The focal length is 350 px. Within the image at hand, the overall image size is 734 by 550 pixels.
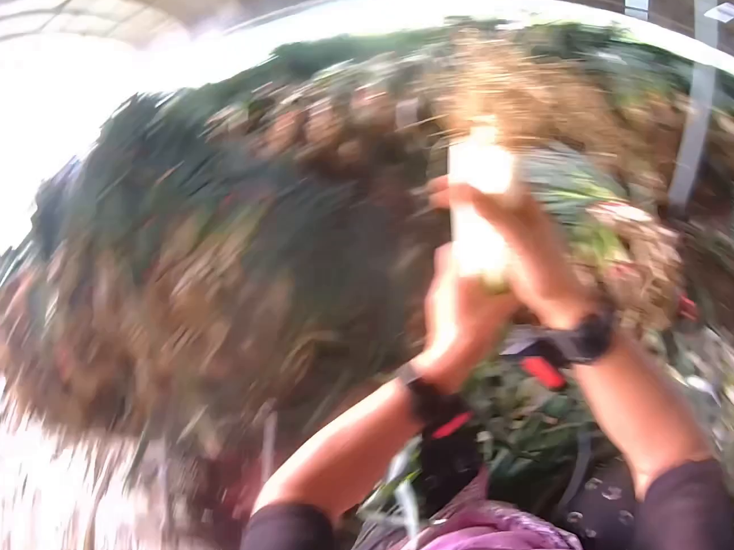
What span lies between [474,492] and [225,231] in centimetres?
98.8

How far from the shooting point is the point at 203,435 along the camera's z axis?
93.5cm

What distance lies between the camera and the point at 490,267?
317mm

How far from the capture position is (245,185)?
1240 millimetres

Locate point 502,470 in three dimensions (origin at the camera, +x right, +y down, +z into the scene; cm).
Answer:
(30.0, 42.4, 63.8)

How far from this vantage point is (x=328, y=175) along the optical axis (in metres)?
1.582

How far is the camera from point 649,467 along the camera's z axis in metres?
0.201

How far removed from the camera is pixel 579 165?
3.407 feet

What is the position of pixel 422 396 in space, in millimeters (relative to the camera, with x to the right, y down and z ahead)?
(52, 113, 309)

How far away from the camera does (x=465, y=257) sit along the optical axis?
324mm

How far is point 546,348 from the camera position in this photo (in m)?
0.250

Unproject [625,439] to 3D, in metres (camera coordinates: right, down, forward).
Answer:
(0.235, 0.141, 0.224)

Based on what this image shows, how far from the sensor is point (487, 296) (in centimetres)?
31.5

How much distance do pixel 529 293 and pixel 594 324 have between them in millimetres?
59
